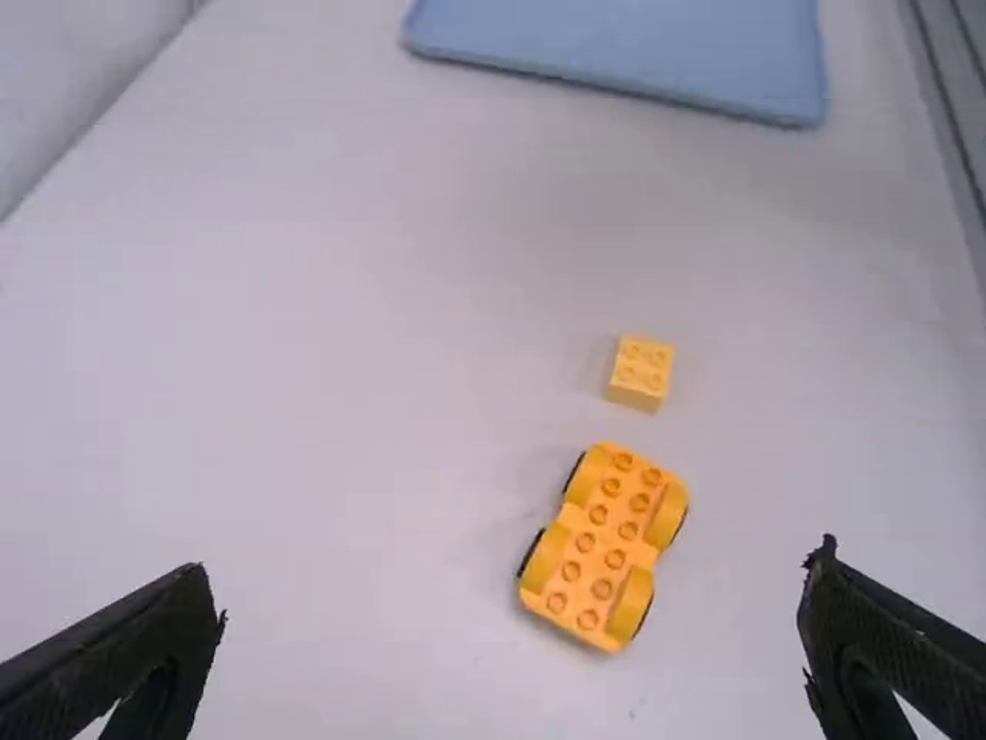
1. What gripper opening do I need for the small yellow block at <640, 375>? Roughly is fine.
Around 0.03m across.
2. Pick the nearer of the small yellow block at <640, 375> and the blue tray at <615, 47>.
The small yellow block is in front.
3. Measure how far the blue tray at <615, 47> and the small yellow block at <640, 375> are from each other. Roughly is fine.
Somewhere around 0.36m.
